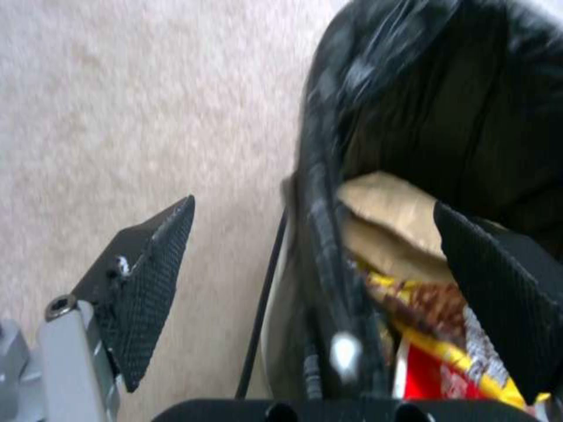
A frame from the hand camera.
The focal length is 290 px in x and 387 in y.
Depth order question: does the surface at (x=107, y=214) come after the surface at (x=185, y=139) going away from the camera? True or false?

False.

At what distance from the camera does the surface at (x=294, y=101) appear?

42.2 centimetres.

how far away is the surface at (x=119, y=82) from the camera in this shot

36.1 centimetres.

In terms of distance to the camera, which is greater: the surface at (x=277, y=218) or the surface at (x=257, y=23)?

The surface at (x=257, y=23).

